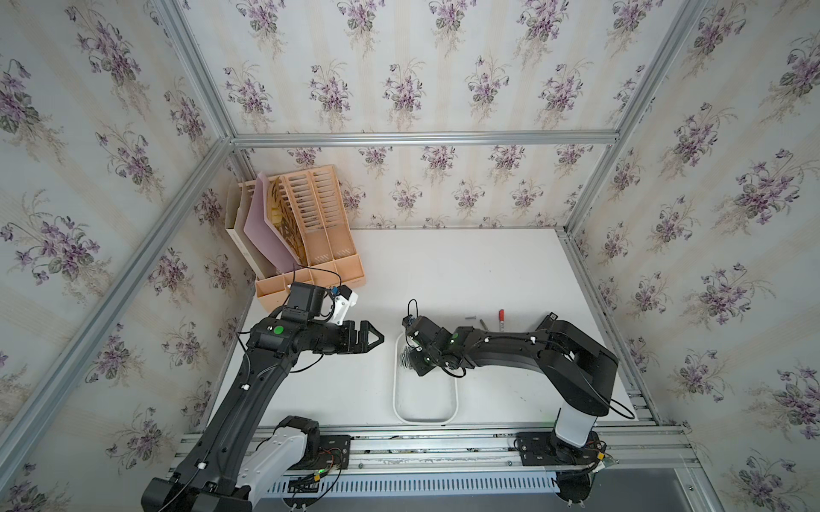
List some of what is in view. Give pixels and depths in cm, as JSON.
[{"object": "purple folder", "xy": [259, 229], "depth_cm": 86.0}, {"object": "aluminium front rail", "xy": [477, 450], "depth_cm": 76.3}, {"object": "white ribbed cable duct", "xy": [505, 484], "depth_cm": 71.4}, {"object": "beige folder", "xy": [237, 213], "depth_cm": 84.0}, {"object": "patterned brown book", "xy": [282, 216], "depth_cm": 99.4}]
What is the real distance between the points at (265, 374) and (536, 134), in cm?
95.7
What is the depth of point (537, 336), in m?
0.523
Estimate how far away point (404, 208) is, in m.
1.205
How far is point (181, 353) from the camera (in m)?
0.778
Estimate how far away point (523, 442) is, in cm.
75.4
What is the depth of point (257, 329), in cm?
51.0
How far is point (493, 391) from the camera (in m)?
0.846
